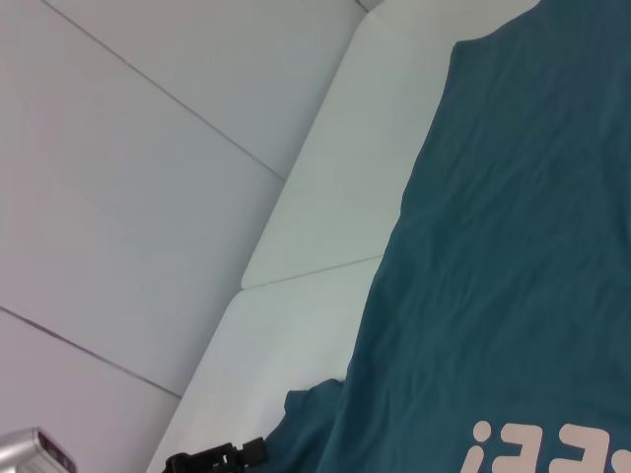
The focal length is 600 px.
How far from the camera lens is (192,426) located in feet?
2.488

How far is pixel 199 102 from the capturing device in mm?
965

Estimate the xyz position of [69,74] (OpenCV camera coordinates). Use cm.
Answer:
(-35.8, -23.6, 86.0)

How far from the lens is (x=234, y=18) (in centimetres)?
99.7

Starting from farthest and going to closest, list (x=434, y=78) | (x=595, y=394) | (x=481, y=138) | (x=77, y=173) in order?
(x=77, y=173) → (x=434, y=78) → (x=481, y=138) → (x=595, y=394)

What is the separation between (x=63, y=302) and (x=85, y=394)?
0.135 metres

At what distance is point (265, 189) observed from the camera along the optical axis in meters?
1.030

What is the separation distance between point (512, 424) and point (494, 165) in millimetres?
249

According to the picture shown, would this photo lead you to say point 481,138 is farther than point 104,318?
No

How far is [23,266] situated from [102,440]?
0.888ft

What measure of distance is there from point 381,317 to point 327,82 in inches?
26.42

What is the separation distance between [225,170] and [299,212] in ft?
0.623

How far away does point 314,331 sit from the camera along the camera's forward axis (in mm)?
638

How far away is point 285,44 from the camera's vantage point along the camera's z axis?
1.053 meters

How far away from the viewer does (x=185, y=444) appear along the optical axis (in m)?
0.745

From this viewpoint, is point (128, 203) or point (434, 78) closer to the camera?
point (434, 78)

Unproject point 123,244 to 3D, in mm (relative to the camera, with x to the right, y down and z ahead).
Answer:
(-293, 8, 894)

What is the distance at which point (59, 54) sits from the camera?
85.3cm

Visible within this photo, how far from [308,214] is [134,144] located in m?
0.293

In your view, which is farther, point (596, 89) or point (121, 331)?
point (121, 331)

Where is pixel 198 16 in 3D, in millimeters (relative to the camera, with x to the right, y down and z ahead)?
(-195, -358, 963)

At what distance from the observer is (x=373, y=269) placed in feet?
2.007

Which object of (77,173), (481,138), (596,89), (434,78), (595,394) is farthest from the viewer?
(77,173)
